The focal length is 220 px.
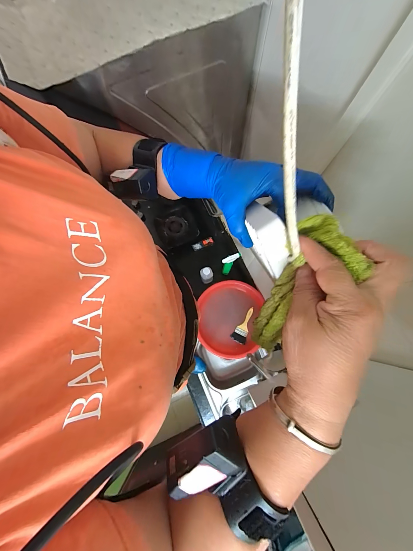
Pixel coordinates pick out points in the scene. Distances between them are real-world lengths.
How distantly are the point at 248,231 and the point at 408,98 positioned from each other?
0.840 ft

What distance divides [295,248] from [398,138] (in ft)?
0.916

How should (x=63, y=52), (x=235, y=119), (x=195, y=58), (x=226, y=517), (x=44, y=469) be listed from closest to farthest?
1. (x=44, y=469)
2. (x=226, y=517)
3. (x=63, y=52)
4. (x=195, y=58)
5. (x=235, y=119)

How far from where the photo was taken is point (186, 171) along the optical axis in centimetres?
26.7

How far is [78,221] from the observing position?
16.6 centimetres

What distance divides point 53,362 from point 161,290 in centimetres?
12.1

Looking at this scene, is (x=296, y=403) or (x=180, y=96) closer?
(x=296, y=403)

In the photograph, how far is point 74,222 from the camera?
164 mm

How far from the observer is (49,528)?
0.080 meters

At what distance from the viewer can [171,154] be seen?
0.878 ft

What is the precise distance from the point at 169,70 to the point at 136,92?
71 millimetres

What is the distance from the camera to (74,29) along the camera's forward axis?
0.353 metres

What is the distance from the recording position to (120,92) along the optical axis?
1.291ft

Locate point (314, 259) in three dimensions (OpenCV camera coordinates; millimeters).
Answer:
(82, -12, 166)

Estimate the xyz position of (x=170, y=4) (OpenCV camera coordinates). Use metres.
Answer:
(-0.059, -0.442, 0.357)

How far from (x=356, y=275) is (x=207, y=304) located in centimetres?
112.4

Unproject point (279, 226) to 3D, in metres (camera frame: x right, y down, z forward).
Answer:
(0.064, -0.042, 0.190)

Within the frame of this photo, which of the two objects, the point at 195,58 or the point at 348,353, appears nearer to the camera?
the point at 348,353

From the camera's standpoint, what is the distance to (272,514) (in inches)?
6.02

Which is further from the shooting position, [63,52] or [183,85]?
[183,85]

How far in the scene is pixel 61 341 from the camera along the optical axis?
0.140 metres

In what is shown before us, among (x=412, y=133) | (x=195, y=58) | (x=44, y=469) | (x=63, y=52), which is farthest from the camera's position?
(x=195, y=58)

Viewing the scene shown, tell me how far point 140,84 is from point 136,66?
2.8 cm
